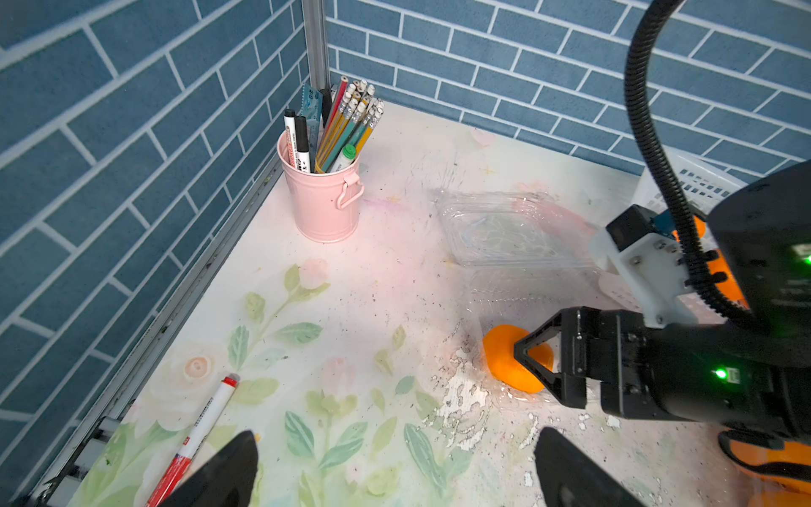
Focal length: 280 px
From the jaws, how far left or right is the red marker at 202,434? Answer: Taken left-right from the claw, the red marker at 202,434 is located 18.8cm to the left.
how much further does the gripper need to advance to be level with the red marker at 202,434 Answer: The axial distance from the jaws to the red marker at 202,434 is 11.6cm.
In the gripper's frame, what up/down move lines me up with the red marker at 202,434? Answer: The TCP, moving up or down in the gripper frame to center on the red marker at 202,434, needs to go 16.8cm down.
